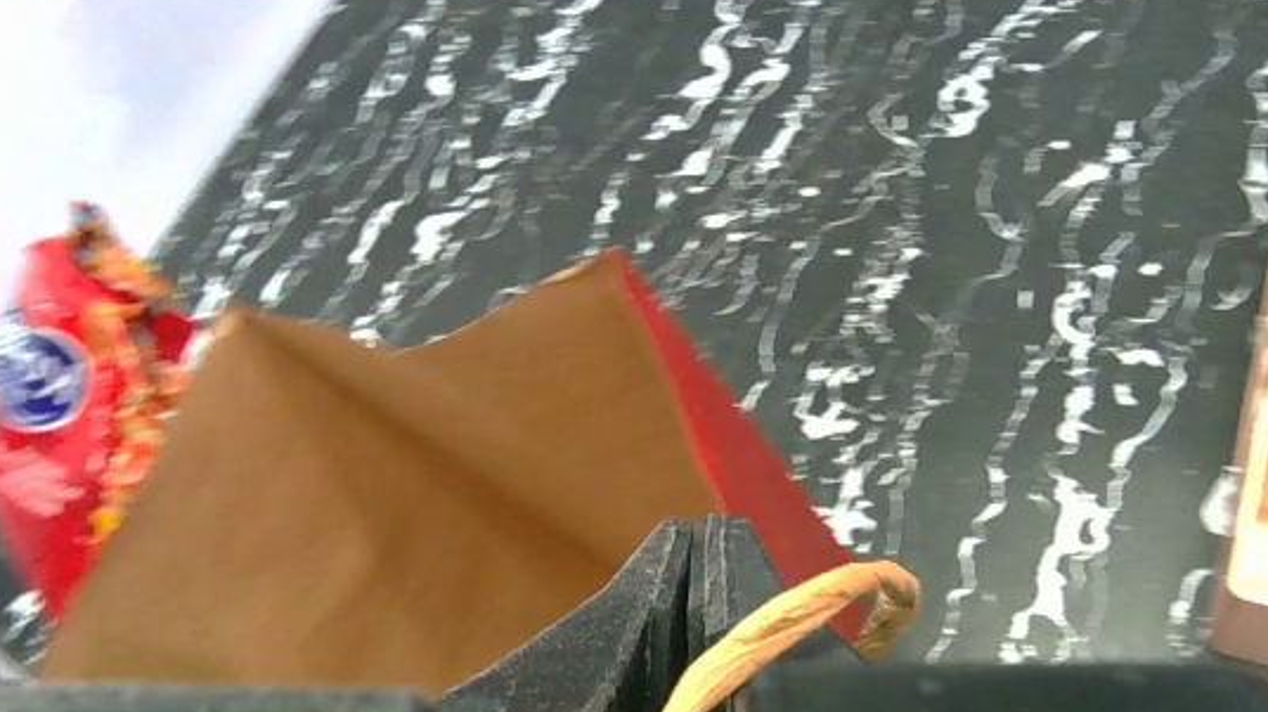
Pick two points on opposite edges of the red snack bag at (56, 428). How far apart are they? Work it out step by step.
Physical size: about 19.4 cm
Edge pixels: (5, 546), (132, 255)
Size in pixels = sqrt((132 - 5)^2 + (546 - 255)^2) = 318 px
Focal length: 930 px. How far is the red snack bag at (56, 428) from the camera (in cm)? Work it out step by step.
Depth = focal length * physical size / size in pixels = 930 * 19.4 / 318 = 56.7 cm
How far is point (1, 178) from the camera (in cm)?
64.5
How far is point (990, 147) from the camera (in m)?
0.500
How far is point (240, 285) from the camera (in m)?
0.661
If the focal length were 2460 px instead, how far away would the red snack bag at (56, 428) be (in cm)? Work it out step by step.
Depth = focal length * physical size / size in pixels = 2460 * 19.4 / 318 = 150.1 cm
